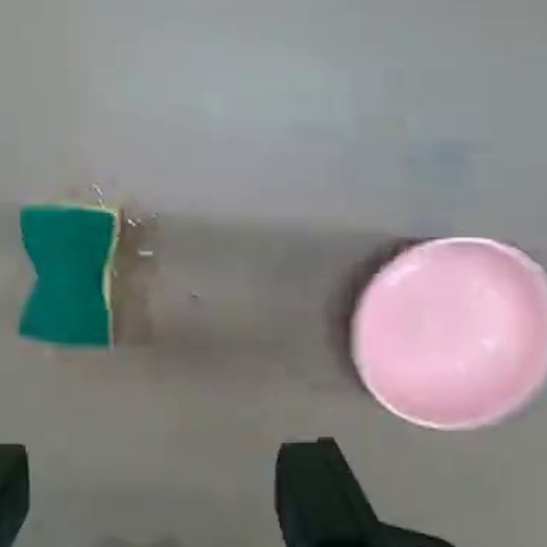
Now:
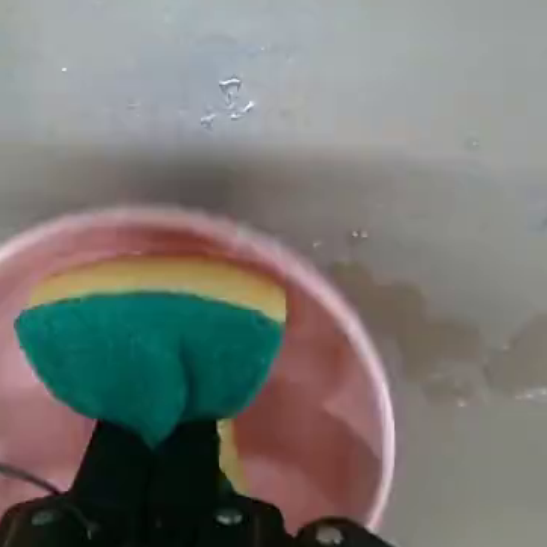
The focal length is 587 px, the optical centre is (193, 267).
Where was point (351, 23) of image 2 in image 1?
[514, 133]
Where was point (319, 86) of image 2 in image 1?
[499, 161]
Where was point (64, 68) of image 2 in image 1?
[384, 154]
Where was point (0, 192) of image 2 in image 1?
[349, 210]
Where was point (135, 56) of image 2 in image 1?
[417, 148]
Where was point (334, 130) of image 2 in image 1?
[505, 180]
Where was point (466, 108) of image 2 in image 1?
out of view
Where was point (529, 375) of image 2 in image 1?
out of view
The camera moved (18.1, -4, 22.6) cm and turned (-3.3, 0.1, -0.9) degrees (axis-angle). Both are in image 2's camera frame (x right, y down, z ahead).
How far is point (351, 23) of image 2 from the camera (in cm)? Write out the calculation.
Same point in image 1: (514, 133)
Lens distortion: small
With the camera's turn undone = (514, 133) rotated by (3.3, -0.1, 0.9) degrees = (520, 102)
Shift in x = 520 - 351 = 169 px
Pixels from centre = 520 - 193 = 327 px
Depth = (focal length × move right - pixels from centre × move ahead) / shift = (587 × 18.1 - 327 × 22.6) / 169 = (10624.7 - 7390.2) / 169 = 3234.5 / 169 = 19.1 cm
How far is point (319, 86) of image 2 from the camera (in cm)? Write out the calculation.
Same point in image 1: (499, 161)
Lens distortion: small
With the camera's turn undone = (499, 161) rotated by (3.3, -0.1, 0.9) degrees = (503, 131)
Shift in x = 503 - 319 = 184 px
Pixels from centre = 503 - 193 = 310 px
Depth = (focal length × move right - pixels from centre × move ahead) / shift = (587 × 18.1 - 310 × 22.6) / 184 = (10624.7 - 7006) / 184 = 3618.7 / 184 = 19.7 cm
